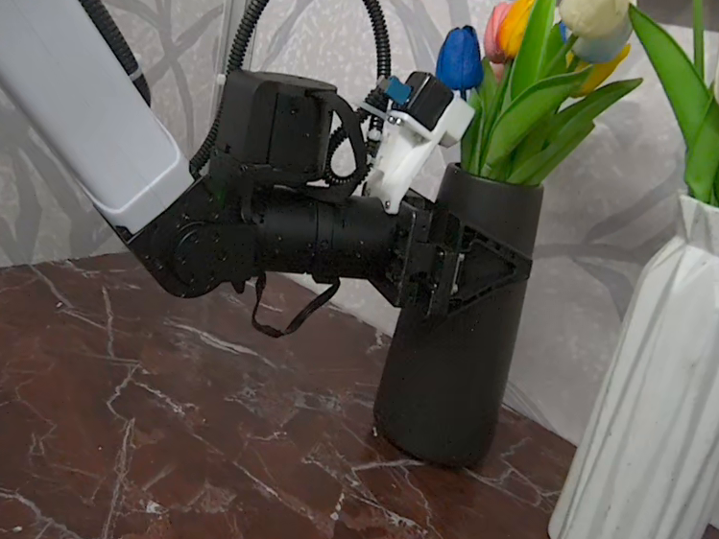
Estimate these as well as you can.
Query: Of the black vase at (445, 399) and the spot at pixel (367, 337), which lies nearer to the camera?
Result: The black vase at (445, 399)
Query: How far from the spot at pixel (239, 232) is the black vase at (445, 399) in centimeters?
Result: Approx. 21.5 centimetres
Query: Which of the spot at pixel (208, 16) and the spot at pixel (381, 341) is at the front, depth-wise?
Result: The spot at pixel (381, 341)
Query: Which is closer: the spot at pixel (563, 410), the spot at pixel (239, 232)?
Result: The spot at pixel (239, 232)
Query: Estimate the distance from the camera to the spot at pixel (712, 422). (in centimeters)
Result: Approx. 40.2 centimetres
Query: Report the depth value at the spot at pixel (232, 141). (in centimeters)
Result: Approx. 39.6 centimetres
